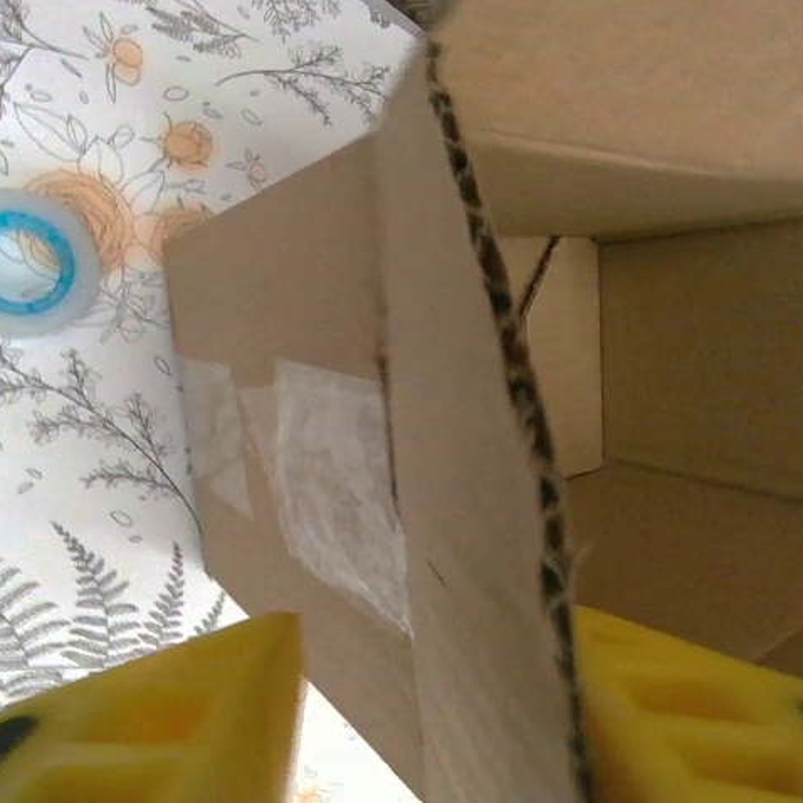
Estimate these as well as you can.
My fingers reach the blue-cored tape roll at x=14, y=259 once I move 133 mm left, 20 mm up and 146 mm forward.
